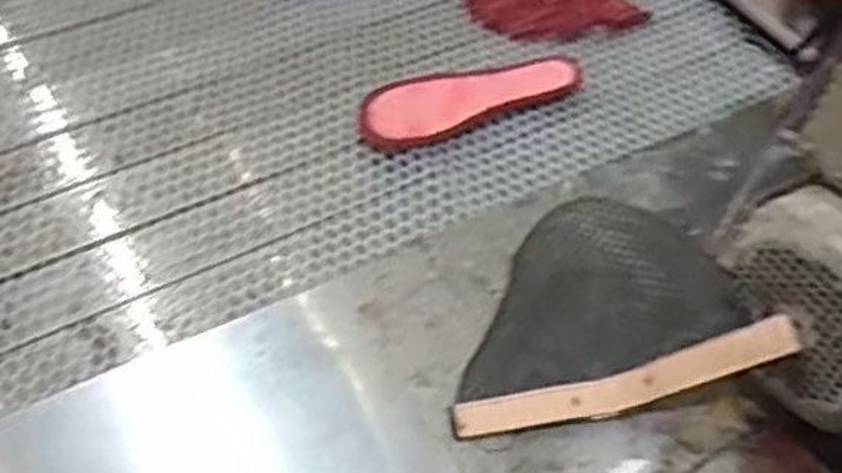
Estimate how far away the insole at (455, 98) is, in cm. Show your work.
Edges: (358, 123), (581, 78)
True size ≈ 21.4 cm
Size in pixels = √((581 − 358)² + (123 − 78)²) = 227 px
Focal length ≈ 860 px
Distance = focal length × true size / size in pixels = 860 × 21.4 / 227 = 81.1 cm
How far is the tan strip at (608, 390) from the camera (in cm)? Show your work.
Edges: (453, 432), (799, 335)
True size ≈ 23.8 cm
Size in pixels = √((799 − 453)² + (432 − 335)²) = 359 px
Distance = focal length × true size / size in pixels = 860 × 23.8 / 359 = 57.0 cm
